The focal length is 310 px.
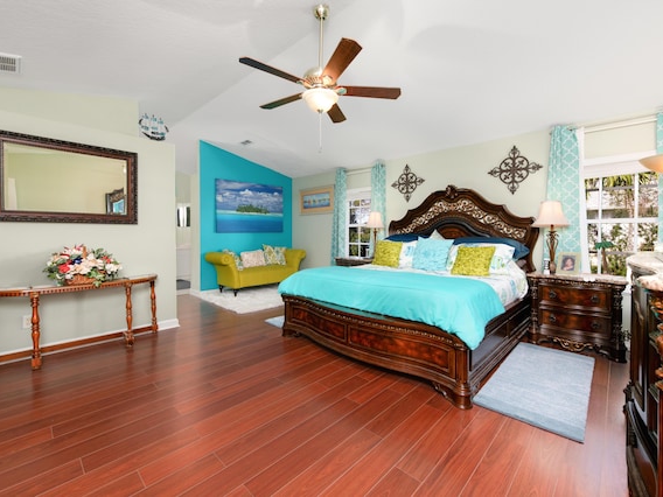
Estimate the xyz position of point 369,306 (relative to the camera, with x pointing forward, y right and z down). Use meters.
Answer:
(2.68, 0.33, 0.50)

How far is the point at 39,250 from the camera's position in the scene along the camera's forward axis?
10.4 feet

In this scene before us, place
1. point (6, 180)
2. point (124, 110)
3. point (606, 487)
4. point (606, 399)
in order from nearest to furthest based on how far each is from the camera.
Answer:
point (606, 487), point (606, 399), point (6, 180), point (124, 110)

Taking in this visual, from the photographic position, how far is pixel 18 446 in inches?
70.8

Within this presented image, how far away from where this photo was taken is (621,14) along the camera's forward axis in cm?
239

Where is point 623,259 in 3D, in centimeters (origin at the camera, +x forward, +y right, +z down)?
(364, 346, 13)

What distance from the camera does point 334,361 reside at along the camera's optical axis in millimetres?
2971

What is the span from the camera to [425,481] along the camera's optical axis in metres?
1.53

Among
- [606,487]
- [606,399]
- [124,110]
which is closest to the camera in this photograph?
[606,487]

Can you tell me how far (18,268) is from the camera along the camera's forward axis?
10.1ft

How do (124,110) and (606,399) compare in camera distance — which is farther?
(124,110)

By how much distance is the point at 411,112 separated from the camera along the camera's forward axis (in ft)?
13.5

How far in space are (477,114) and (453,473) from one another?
12.9 ft

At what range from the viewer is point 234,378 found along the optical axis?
8.60ft

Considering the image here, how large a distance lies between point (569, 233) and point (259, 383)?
3.88 meters

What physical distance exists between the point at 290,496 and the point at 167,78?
407 cm

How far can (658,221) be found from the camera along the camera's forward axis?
3196mm

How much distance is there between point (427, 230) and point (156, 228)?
3.86 meters

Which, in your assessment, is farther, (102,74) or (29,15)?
(102,74)

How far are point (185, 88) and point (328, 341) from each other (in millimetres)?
3514

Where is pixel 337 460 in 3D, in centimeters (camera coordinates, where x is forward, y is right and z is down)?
(168, 4, 115)

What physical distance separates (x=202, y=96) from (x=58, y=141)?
175 cm
